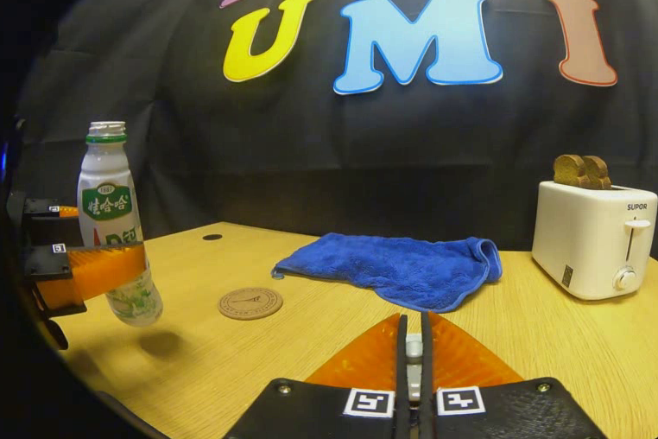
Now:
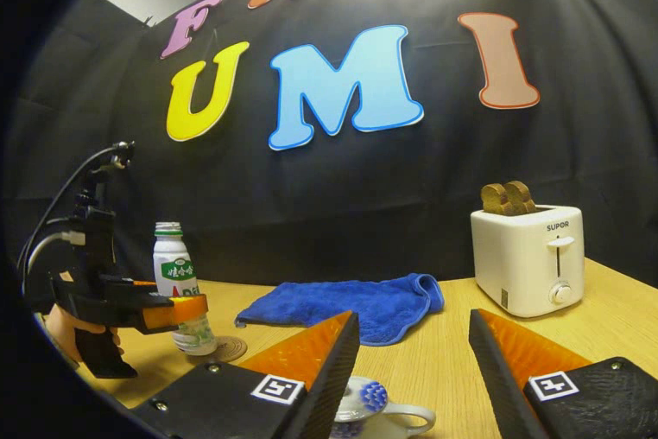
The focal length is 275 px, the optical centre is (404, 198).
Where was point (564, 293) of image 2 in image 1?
[628, 279]
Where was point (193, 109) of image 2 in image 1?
[254, 51]
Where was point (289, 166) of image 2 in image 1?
[352, 112]
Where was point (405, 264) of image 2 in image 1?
[461, 228]
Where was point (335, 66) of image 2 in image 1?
[411, 18]
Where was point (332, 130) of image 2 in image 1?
[403, 79]
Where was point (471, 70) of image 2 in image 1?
[551, 41]
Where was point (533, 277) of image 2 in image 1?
[603, 257]
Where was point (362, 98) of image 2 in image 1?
[438, 52]
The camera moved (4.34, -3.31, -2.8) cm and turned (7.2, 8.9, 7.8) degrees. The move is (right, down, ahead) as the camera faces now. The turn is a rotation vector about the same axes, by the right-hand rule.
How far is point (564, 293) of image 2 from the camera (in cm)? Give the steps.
Same point in image 1: (628, 279)
Lens distortion: too large to triangulate
Depth: about 30.8 cm
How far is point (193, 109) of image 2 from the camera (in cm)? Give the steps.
Same point in image 1: (254, 51)
Lens distortion: too large to triangulate
Depth: about 59.3 cm
